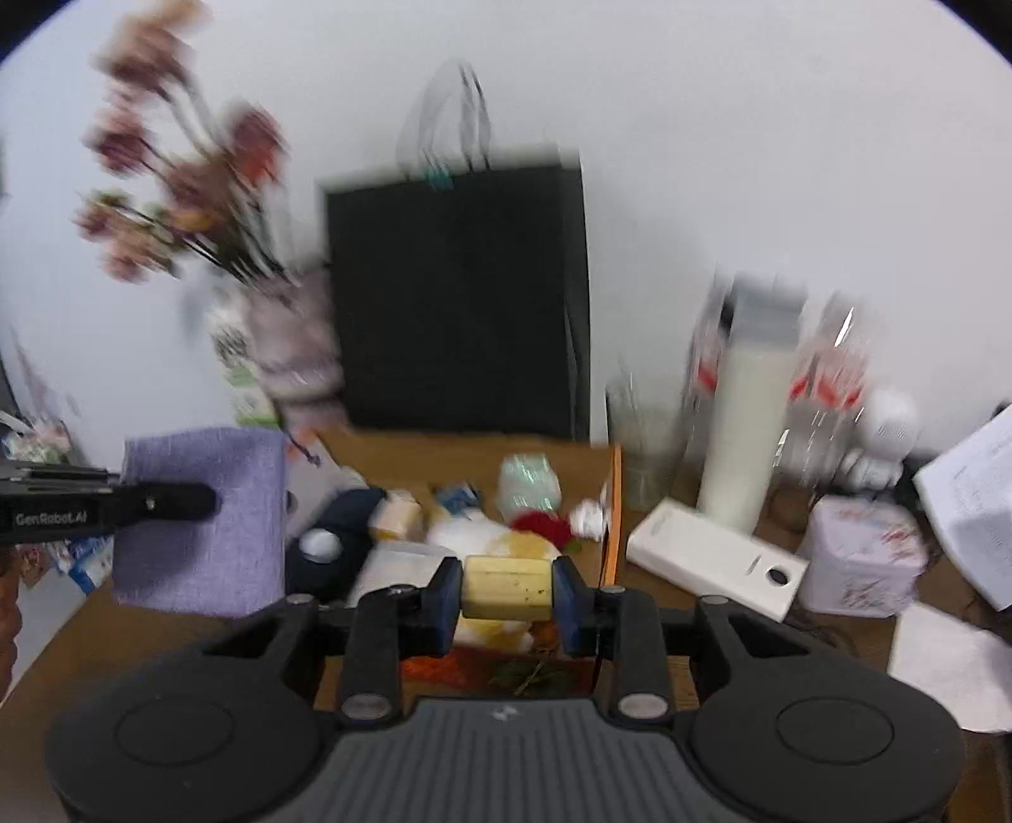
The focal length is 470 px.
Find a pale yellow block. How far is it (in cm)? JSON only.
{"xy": [506, 589], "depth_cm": 12.2}
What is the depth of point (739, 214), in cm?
36.9
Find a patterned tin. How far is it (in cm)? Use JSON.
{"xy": [864, 558], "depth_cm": 28.4}
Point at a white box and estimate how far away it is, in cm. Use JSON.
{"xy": [715, 558], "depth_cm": 35.2}
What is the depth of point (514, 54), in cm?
33.7
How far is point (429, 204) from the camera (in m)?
0.366
